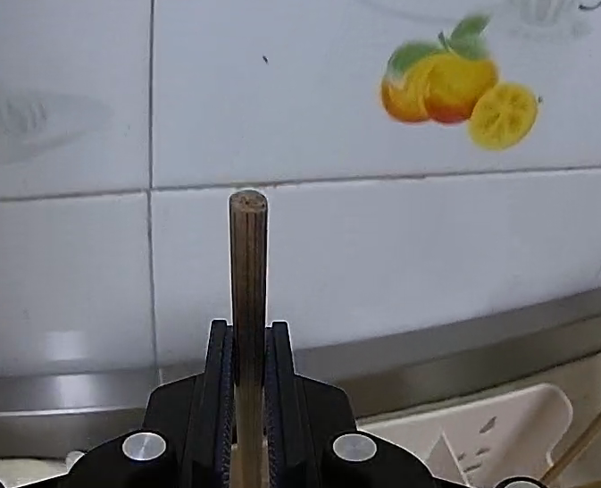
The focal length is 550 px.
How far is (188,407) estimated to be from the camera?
9.1 cm

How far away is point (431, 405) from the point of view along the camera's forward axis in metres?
0.333

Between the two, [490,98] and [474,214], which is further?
[474,214]

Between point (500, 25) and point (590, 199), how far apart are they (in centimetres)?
15.0

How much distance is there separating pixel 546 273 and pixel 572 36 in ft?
0.533

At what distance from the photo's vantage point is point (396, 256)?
28.2 centimetres

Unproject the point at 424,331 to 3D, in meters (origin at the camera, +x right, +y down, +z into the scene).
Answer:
(0.075, 0.053, 0.324)

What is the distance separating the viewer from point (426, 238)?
0.281 m

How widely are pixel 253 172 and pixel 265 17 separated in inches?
2.57

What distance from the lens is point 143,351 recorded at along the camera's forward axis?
0.266m

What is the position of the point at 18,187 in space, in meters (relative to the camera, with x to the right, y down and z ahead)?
(-0.110, -0.021, 0.194)

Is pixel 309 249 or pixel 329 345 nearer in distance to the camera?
pixel 309 249

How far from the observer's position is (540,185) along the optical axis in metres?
0.289

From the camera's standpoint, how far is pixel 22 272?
21.6 centimetres

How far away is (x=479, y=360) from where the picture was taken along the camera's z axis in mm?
329

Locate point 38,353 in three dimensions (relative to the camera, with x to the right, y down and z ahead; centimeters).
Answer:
(-12.8, 5.6, 24.6)

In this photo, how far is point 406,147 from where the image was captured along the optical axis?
0.243 m

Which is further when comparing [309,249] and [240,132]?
[309,249]

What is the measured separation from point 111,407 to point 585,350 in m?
0.337

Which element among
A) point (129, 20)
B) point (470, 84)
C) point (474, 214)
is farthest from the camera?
point (474, 214)

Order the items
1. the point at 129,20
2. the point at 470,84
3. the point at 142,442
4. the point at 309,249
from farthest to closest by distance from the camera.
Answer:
the point at 309,249, the point at 470,84, the point at 129,20, the point at 142,442

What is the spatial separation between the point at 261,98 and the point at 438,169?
9.8 cm

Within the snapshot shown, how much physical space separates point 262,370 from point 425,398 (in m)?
0.240
